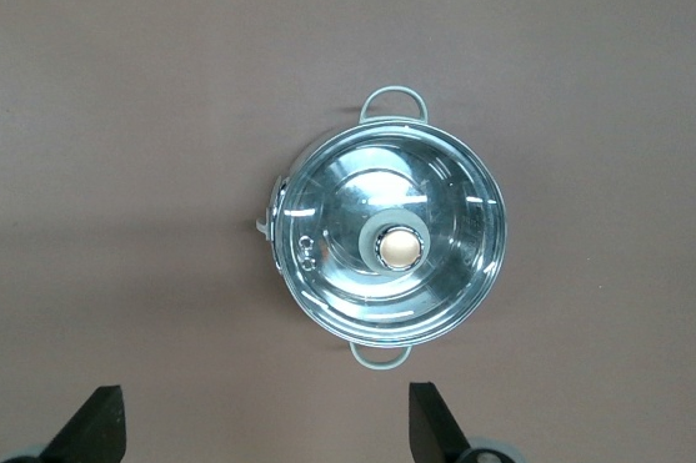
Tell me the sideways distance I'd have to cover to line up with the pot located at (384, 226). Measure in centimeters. Right: 9.5 cm.
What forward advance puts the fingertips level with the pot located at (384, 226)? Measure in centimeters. ~30.5 cm.
